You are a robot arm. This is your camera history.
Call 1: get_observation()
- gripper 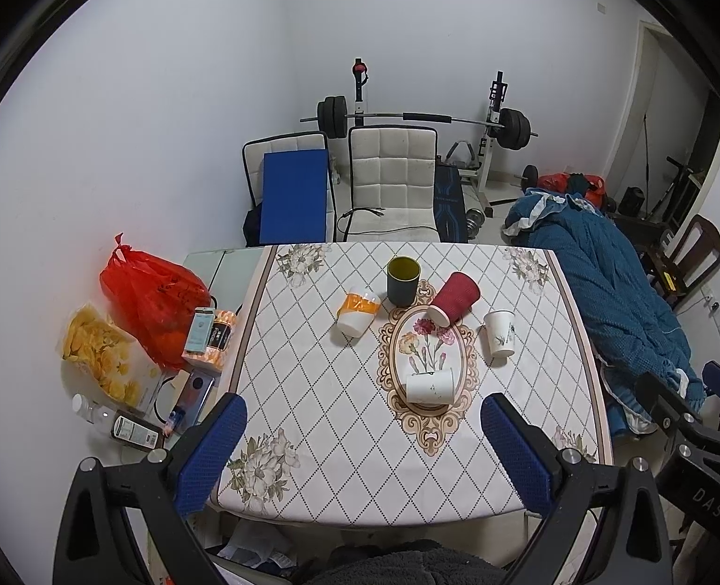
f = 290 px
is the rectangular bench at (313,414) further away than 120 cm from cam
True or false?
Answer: false
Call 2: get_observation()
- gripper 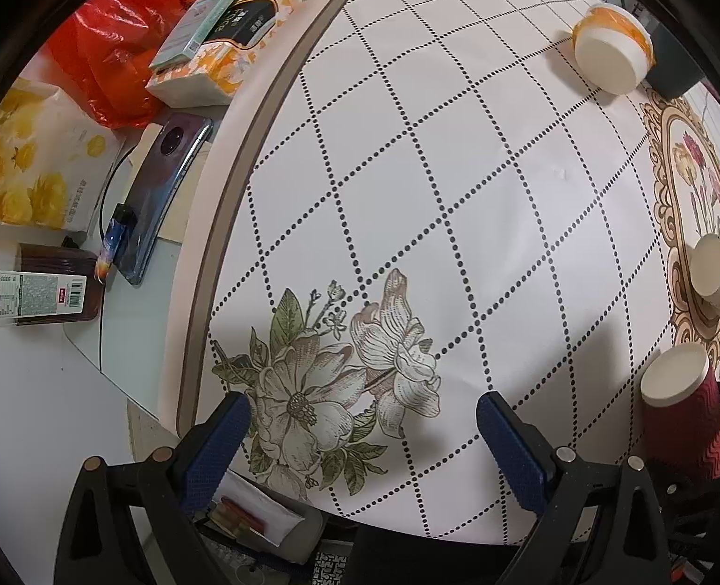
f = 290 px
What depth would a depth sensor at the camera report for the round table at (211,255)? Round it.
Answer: ~19 cm
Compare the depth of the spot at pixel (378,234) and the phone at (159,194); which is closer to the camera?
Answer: the spot at pixel (378,234)
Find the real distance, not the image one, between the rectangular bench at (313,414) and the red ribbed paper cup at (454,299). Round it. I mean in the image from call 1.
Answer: ~38 cm
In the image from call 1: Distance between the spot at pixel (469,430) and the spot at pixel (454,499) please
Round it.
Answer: ~14 cm
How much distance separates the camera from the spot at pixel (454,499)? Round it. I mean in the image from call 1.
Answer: ~41 cm
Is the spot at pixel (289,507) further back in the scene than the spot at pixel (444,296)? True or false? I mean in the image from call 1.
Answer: false
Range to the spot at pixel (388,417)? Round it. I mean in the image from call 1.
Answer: ~52 cm
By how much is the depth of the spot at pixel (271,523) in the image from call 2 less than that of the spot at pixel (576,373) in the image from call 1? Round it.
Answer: 7 cm
